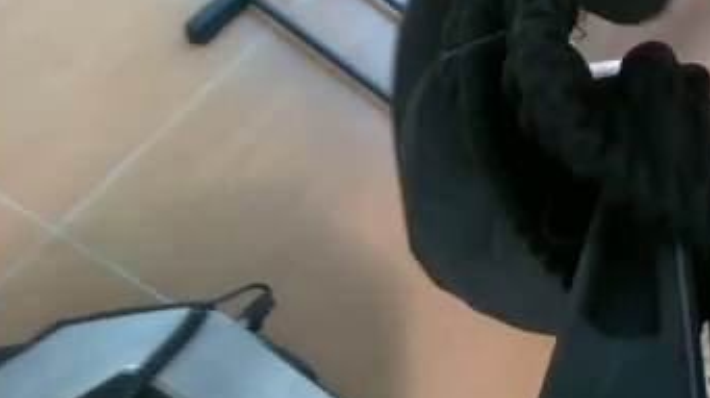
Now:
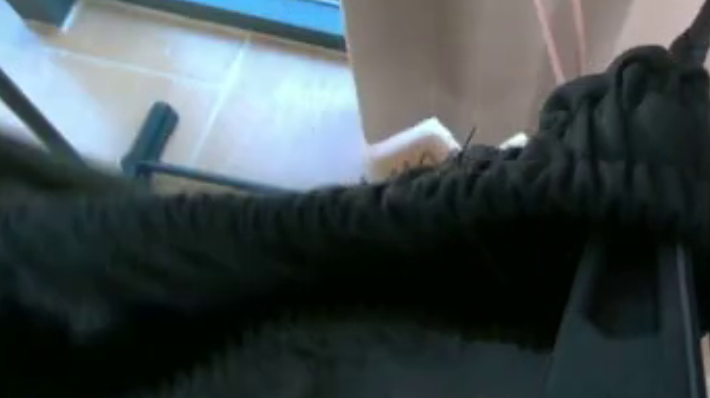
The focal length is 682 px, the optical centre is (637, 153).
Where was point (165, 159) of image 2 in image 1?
out of view
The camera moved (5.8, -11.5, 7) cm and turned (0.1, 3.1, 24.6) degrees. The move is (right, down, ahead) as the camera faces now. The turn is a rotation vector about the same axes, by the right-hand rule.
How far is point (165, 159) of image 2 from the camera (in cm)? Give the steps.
Match in image 1: out of view, so can't triangulate
Estimated depth ~ 122.9 cm
